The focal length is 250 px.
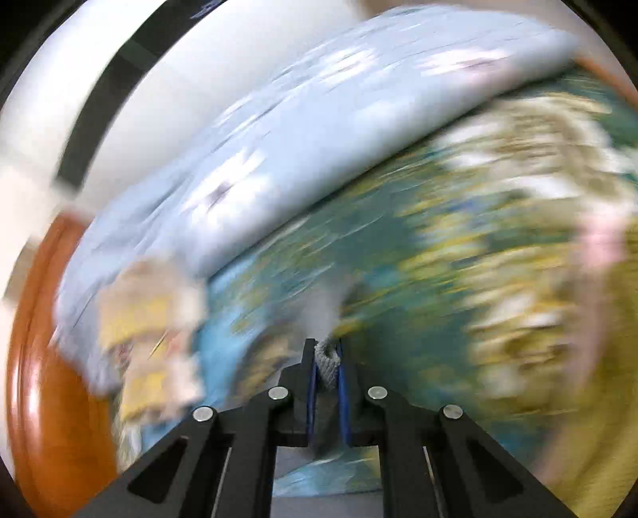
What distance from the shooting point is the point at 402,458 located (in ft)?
0.157

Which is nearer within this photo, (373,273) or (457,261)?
(457,261)

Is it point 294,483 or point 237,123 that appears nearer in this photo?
point 294,483

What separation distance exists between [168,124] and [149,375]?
1281mm

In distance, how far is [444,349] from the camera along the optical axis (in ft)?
0.648

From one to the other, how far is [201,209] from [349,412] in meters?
0.417

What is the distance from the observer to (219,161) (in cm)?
44.7

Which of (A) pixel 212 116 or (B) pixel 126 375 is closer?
(B) pixel 126 375

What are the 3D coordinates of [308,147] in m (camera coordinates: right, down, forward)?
(-0.021, -0.184, 0.306)

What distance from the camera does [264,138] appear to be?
38.3 centimetres

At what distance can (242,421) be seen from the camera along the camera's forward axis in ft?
0.204

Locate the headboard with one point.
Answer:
(43, 359)

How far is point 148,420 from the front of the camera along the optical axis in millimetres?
363

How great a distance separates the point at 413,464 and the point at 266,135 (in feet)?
1.563

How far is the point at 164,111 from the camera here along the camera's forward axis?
0.859m

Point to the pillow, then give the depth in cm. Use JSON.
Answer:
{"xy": [300, 131], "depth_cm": 33.0}

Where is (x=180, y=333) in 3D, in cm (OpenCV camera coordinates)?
(-25.8, 9.7, 38.2)

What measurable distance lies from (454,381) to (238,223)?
1.134ft

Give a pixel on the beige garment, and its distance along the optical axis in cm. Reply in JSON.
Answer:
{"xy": [148, 318], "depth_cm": 36.7}

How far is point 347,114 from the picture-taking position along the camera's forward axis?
0.286 m
